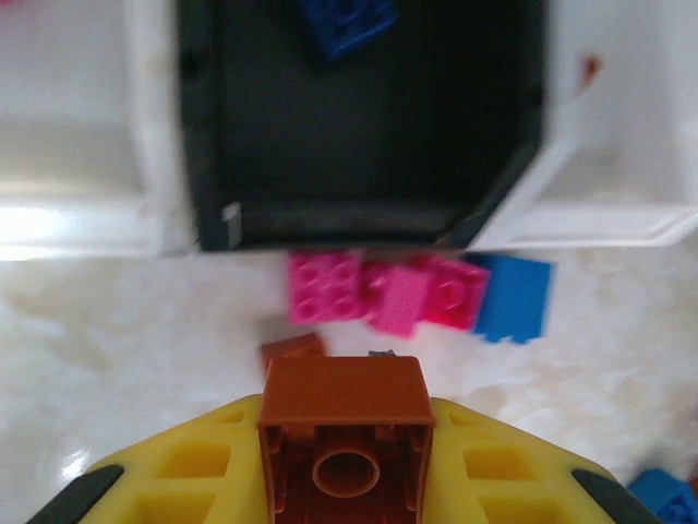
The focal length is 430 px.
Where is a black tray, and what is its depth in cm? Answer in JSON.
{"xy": [359, 218], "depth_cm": 17.2}
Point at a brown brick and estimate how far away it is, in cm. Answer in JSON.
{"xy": [345, 397], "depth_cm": 8.1}
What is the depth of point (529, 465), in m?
0.065
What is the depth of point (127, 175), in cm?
18.6
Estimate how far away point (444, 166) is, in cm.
19.5
